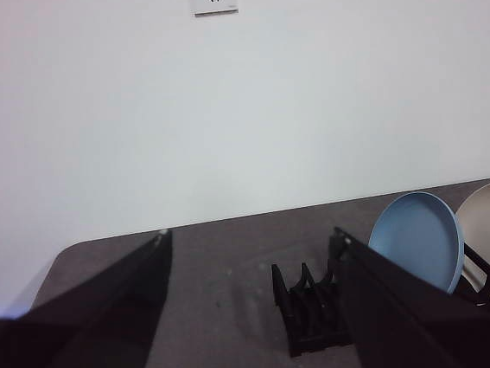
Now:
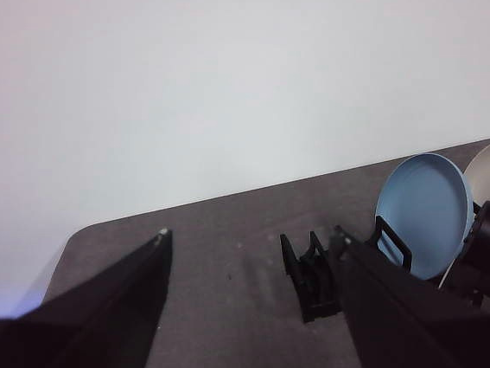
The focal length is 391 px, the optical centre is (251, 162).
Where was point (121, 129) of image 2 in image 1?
[119, 148]
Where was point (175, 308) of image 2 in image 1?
[161, 334]
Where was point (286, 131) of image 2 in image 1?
[283, 159]
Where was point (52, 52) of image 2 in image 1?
[58, 69]
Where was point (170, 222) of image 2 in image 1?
hidden
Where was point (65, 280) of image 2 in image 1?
[50, 297]
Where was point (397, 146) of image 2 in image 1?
[392, 182]
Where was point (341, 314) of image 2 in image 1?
[329, 350]
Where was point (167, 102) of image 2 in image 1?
[167, 124]
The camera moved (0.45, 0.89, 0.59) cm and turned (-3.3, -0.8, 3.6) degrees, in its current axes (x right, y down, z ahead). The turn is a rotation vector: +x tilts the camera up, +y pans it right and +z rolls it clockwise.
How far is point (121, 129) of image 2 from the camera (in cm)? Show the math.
Match in image 1: (119, 148)
Lens distortion: small
With the camera's turn undone = (119, 148) rotated by (3.3, 0.8, -3.6) degrees = (123, 134)
Parallax in y = 134 − 129 = 5 px, too small to triangulate
Depth by eye ≈ 85.6 cm
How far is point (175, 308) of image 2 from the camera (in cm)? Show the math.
Match in image 1: (161, 334)
Lens distortion: small
With the camera's turn undone = (161, 334) rotated by (3.3, 0.8, -3.6) degrees = (179, 312)
Parallax in x = 179 − 175 = 4 px, too small to triangulate
Depth by eye ≈ 65.9 cm
